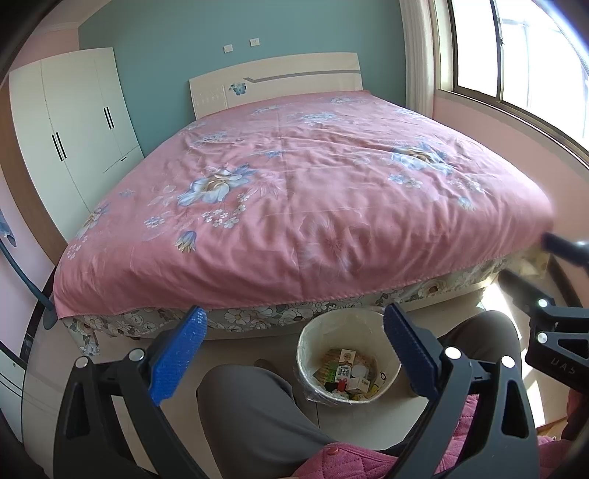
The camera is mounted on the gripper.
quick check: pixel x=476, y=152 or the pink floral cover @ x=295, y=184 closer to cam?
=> The pink floral cover @ x=295, y=184
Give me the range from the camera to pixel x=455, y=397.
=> 1.8 inches
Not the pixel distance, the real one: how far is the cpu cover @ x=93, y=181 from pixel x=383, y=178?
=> I can't see the cpu cover here.
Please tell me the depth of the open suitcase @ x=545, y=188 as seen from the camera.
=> No open suitcase in view, so I can't say.
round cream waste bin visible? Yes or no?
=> Yes
